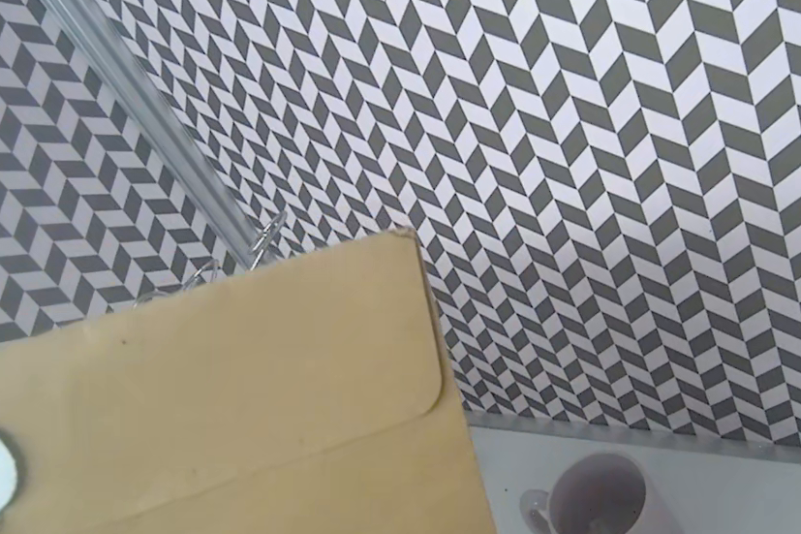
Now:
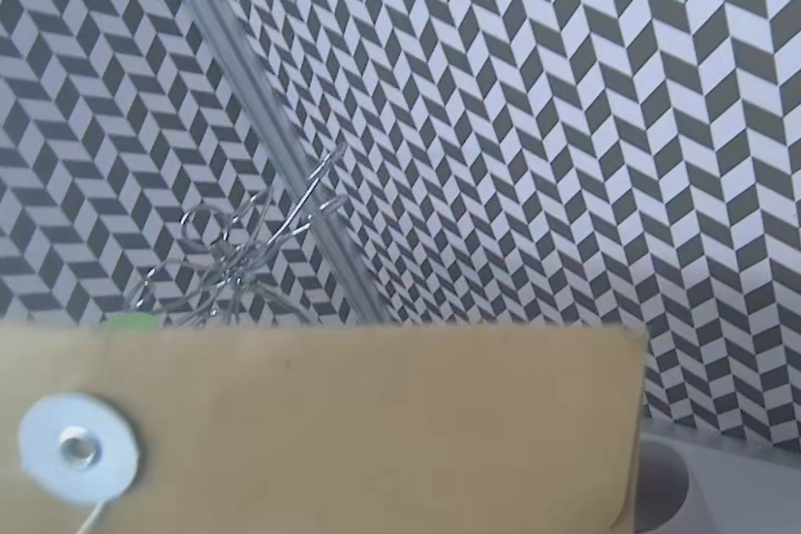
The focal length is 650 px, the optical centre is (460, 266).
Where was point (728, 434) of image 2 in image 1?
[680, 432]
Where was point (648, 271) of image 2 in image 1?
[585, 292]
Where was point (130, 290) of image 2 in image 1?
hidden
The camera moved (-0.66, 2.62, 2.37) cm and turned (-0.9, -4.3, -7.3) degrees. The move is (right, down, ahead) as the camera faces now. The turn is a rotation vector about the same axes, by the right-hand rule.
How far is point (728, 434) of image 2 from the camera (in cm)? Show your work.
Same point in image 1: (680, 432)
Lens distortion: small, but non-square pixels can throw off triangulation
Depth ≈ 59.9 cm
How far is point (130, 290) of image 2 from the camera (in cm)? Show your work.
Same point in image 1: hidden, so can't triangulate
Depth ≈ 70.0 cm
